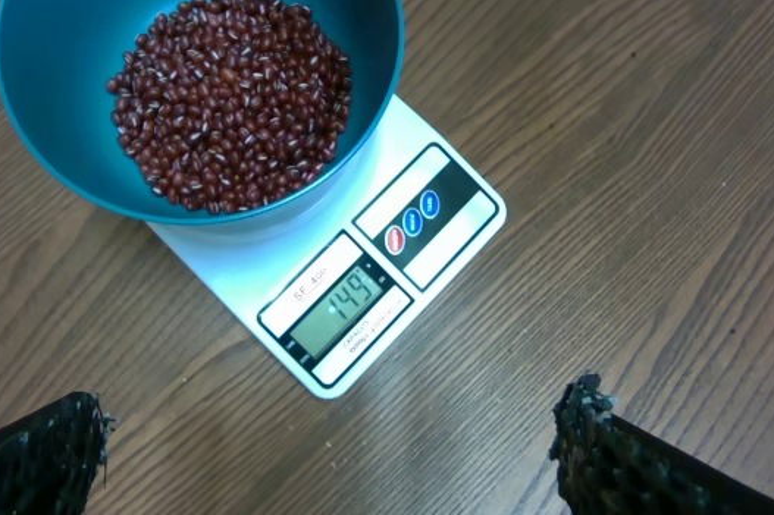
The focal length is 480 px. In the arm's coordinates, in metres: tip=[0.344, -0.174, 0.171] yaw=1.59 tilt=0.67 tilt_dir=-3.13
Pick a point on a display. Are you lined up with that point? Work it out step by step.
Display: at (348, 300)
Where the gripper would land if lowered straight down: (332, 379)
Gap right in the image ≈ 0.009 m
Gap up in the image ≈ 0.042 m
Image right, in the arm's axes = (cos(yaw), sin(yaw)) = (cos(1.59), sin(1.59)) = (-0.019, 1.000)
Image up, in the arm's axes = (-sin(yaw), cos(yaw)) = (-1.000, -0.019)
Move = gap right * image right + gap up * image up = 0.009 * (-0.019, 1.000) + 0.042 * (-1.000, -0.019) = (-0.042, 0.008) m
New position = tip + move = (0.344, -0.174) + (-0.042, 0.008) = (0.302, -0.166) m
Length of the move = sqrt((-0.042)^2 + 0.008^2) = 0.043 m
Lined up (within 0.02 m)? 0.043 >= 0.02, so no
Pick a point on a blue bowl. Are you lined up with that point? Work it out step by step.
Blue bowl: at (66, 28)
Where the gripper would land if lowered straight down: (332, 379)
Gap right in the image ≈ -0.128 m
Gap up in the image ≈ 0.163 m
Image right, in the arm's axes = (cos(yaw), sin(yaw)) = (cos(1.59), sin(1.59)) = (-0.019, 1.000)
Image up, in the arm's axes = (-sin(yaw), cos(yaw)) = (-1.000, -0.019)
Move = gap right * image right + gap up * image up = -0.128 * (-0.019, 1.000) + 0.163 * (-1.000, -0.019) = (-0.161, -0.131) m
New position = tip + move = (0.344, -0.174) + (-0.161, -0.131) = (0.183, -0.305) m
Length of the move = sqrt((-0.161)^2 + (-0.131)^2) = 0.208 m
Lined up (within 0.02 m)? 0.208 >= 0.02, so no
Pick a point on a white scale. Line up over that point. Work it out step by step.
White scale: at (325, 270)
Where the gripper would land if lowered straight down: (332, 379)
Gap right in the image ≈ -0.005 m
Gap up in the image ≈ 0.057 m
Image right, in the arm's axes = (cos(yaw), sin(yaw)) = (cos(1.59), sin(1.59)) = (-0.019, 1.000)
Image up, in the arm's axes = (-sin(yaw), cos(yaw)) = (-1.000, -0.019)
Move = gap right * image right + gap up * image up = -0.005 * (-0.019, 1.000) + 0.057 * (-1.000, -0.019) = (-0.057, -0.006) m
New position = tip + move = (0.344, -0.174) + (-0.057, -0.006) = (0.287, -0.180) m
Length of the move = sqrt((-0.057)^2 + (-0.006)^2) = 0.057 m
Lined up to begin with (within 0.02 m)? 0.057 >= 0.02, so no
